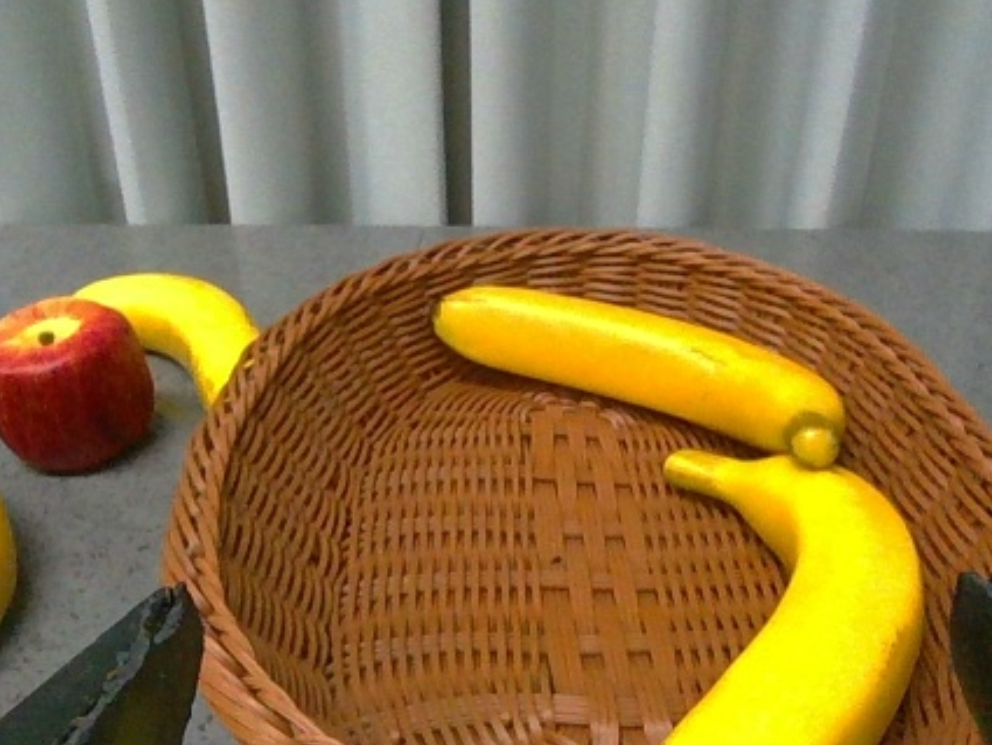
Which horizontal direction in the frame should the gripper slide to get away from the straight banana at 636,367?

Left

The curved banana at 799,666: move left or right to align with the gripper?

Left

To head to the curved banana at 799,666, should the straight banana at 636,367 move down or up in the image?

Down

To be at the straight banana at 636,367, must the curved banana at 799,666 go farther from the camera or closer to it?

Farther

